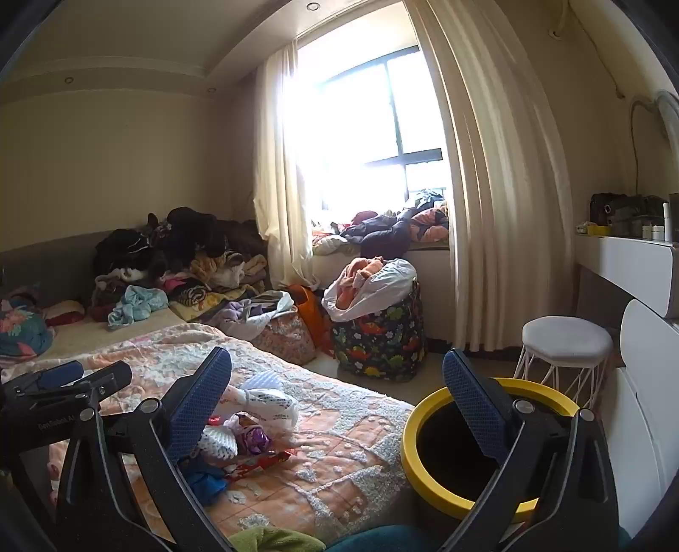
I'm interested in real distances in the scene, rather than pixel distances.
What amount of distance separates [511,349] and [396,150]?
189.8 centimetres

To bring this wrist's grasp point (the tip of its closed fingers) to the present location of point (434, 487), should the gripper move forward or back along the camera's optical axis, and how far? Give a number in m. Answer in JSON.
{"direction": "forward", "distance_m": 0.053}

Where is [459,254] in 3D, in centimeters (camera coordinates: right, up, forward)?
(59.5, 11.8, 117.2)

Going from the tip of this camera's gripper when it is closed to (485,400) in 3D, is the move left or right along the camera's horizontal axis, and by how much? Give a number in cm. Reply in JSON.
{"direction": "right", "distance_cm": 5.0}

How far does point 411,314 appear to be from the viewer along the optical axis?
1.244 m

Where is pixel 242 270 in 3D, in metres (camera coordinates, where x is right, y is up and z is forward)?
(-0.697, 0.059, 1.812)

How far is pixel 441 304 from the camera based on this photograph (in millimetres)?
1395

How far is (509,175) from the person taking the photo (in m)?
1.010

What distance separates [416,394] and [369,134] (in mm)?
2296

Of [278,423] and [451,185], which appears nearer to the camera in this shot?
[278,423]

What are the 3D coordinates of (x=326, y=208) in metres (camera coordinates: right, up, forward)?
(-0.113, 0.705, 2.545)

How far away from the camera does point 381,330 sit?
1.203 metres

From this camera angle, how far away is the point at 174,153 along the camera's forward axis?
2.039m

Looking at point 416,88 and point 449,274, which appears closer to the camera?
point 449,274

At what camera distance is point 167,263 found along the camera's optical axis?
1510 millimetres

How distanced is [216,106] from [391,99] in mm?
1968

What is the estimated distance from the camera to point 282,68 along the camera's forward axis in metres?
1.662

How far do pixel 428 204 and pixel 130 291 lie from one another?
189.8 cm

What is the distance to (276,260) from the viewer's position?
195.6 centimetres

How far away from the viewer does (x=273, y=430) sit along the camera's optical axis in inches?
12.18

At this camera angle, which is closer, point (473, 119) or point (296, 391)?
point (296, 391)

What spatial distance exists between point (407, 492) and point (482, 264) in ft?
3.750

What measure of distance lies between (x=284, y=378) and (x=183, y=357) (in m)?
0.317

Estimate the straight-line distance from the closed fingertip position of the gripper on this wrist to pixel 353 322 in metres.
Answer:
1.144

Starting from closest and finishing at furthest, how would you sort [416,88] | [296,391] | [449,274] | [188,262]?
[296,391], [449,274], [188,262], [416,88]

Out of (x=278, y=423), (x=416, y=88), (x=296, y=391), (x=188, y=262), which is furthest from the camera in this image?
(x=416, y=88)

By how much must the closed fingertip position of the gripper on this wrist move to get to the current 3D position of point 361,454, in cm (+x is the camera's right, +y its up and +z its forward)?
(2.9, -19.0, 15.1)
